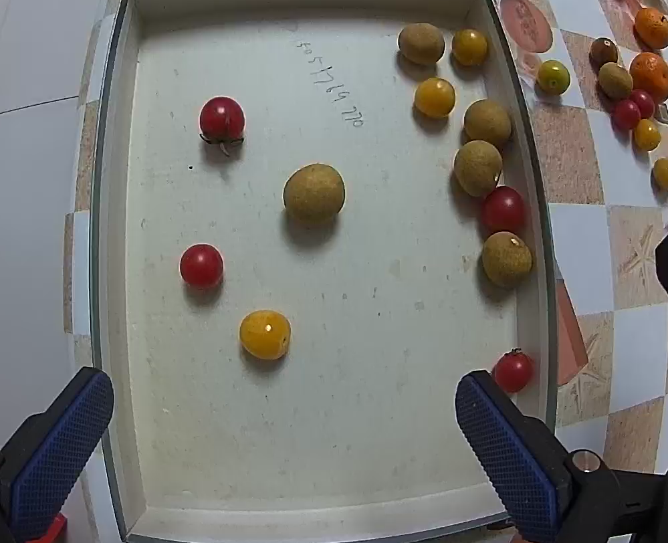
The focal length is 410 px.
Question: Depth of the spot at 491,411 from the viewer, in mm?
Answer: around 94 millimeters

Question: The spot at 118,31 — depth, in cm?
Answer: around 16 centimeters

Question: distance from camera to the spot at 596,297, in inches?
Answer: around 9 inches

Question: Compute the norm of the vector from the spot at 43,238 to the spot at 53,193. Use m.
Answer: around 0.10 meters

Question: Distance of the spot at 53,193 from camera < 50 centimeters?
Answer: no

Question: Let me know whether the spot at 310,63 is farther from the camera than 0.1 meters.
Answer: yes

